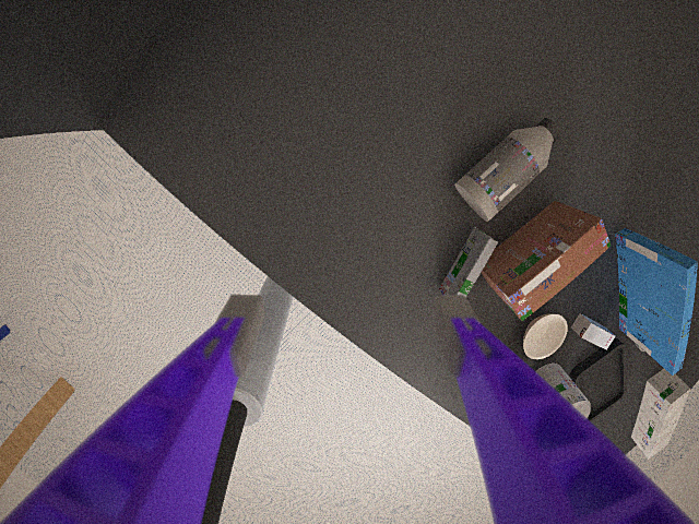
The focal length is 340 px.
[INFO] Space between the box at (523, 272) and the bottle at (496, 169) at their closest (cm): 5.4
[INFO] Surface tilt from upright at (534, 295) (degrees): 90
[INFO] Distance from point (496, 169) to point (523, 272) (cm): 11.7
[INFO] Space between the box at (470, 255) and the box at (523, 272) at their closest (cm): 1.5
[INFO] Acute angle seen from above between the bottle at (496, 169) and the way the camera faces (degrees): 50
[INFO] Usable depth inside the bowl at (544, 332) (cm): 2.5
